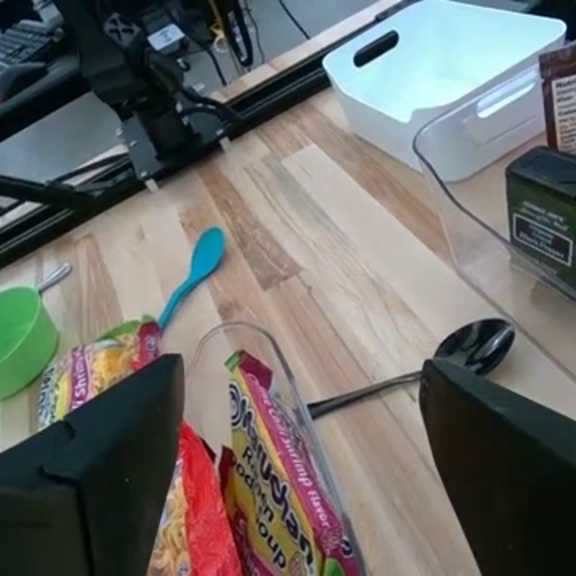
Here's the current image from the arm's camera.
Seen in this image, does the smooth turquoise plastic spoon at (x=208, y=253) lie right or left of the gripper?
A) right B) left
B
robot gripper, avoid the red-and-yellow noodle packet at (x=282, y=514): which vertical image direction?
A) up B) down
A
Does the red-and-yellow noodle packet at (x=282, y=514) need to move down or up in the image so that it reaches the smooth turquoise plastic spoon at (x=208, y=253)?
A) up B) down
A
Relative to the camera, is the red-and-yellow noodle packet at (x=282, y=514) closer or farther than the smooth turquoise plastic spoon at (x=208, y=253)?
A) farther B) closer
B
